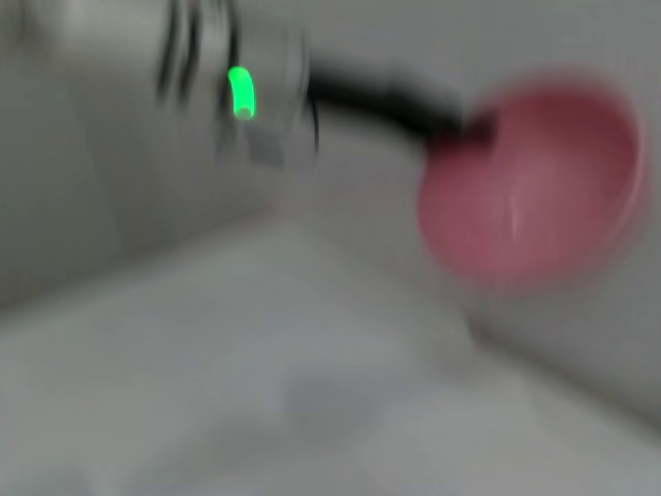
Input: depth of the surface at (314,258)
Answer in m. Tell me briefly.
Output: I'd say 0.844 m.
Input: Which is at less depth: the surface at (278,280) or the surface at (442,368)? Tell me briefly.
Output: That would be the surface at (442,368).
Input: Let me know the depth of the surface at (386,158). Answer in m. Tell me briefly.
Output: Looks like 0.674 m.
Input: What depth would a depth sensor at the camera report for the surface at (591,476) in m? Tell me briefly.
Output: 0.479 m, roughly.
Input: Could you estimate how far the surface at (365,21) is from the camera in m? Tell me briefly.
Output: Roughly 0.614 m from the viewpoint.
